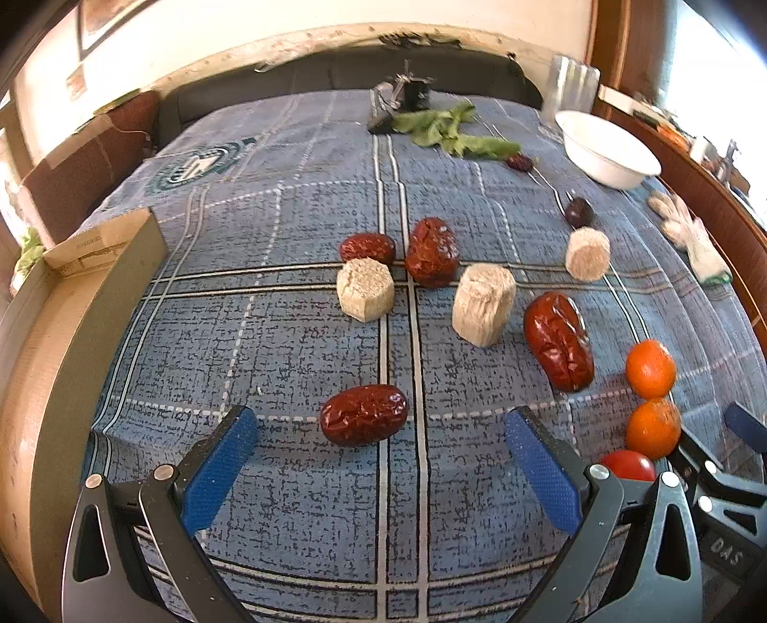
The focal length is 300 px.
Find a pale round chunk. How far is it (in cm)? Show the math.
Location: (363, 282)
Endpoints: (336, 289), (393, 289)
Size in the image = 393 − 336 = 57 px
Physical size ≈ 2.7 cm
Depth = focal length × physical size ÷ size in the image = 300 × 2.7 ÷ 57 = 14.2 cm
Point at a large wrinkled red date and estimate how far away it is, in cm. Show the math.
Location: (368, 414)
Endpoints: (320, 423), (407, 406)
Size in the image = √((407 − 320)² + (423 − 406)²) = 89 px
Physical size ≈ 3.2 cm
Depth = focal length × physical size ÷ size in the image = 300 × 3.2 ÷ 89 = 10.8 cm
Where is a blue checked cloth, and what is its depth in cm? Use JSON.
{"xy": [427, 524], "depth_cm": 8.9}
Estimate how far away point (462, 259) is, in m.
0.167
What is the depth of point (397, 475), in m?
0.100
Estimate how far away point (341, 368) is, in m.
0.127
